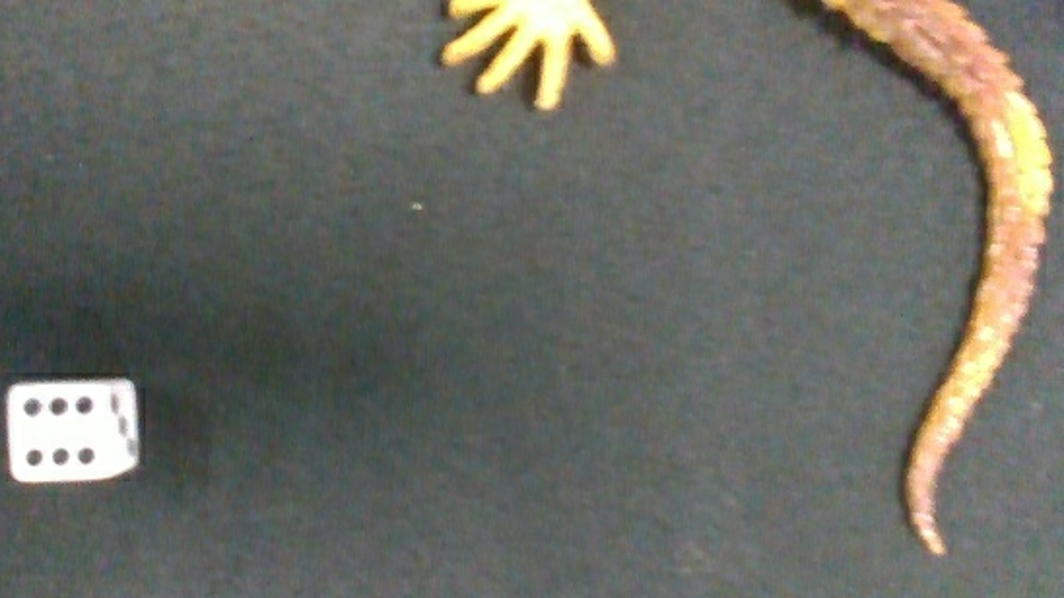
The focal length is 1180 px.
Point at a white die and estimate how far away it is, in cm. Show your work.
Location: (72, 431)
Endpoints: (8, 433), (136, 428)
Size in the image = √((136 - 8)² + (433 - 428)²) = 128 px
Actual size ≈ 2.0 cm
Depth = focal length × actual size / size in the image = 1180 × 2.0 / 128 = 18.4 cm
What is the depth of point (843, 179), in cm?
20.8
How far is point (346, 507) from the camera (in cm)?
21.0
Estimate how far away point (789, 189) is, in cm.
20.8
